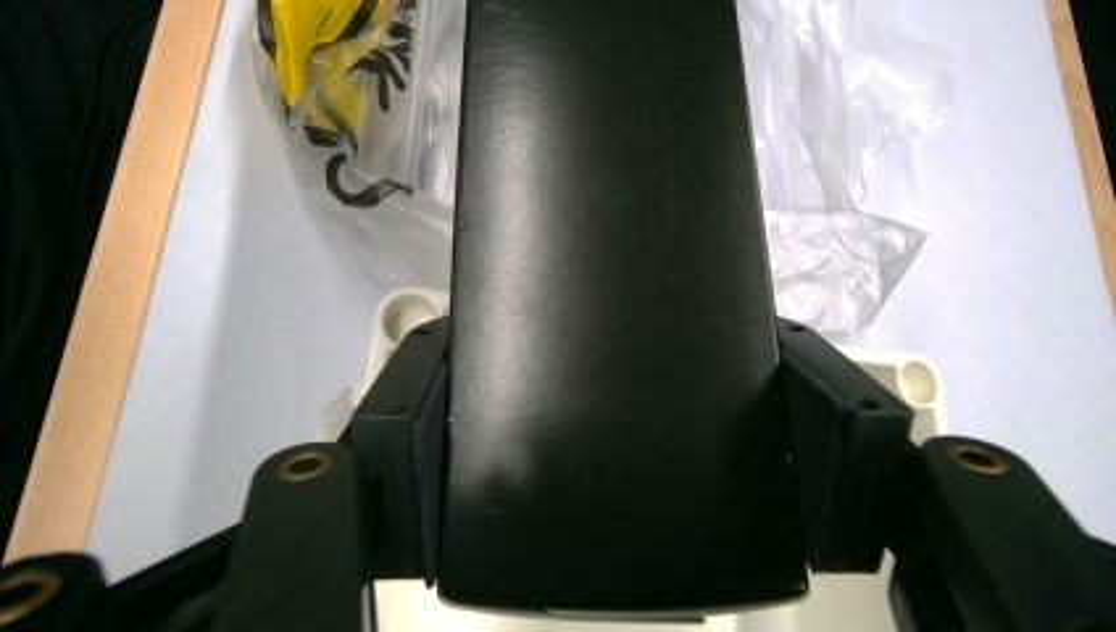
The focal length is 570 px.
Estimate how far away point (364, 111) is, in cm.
22.9
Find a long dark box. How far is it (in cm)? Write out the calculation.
Location: (622, 506)
Edge pixels: (454, 305), (772, 305)
Size in the image = 772 - 454 = 318 px
Real size ≈ 4.8 cm
Depth = focal length · real size / size in the image = 570 · 4.8 / 318 = 8.6 cm
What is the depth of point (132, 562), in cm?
19.7
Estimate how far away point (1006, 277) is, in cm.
33.0
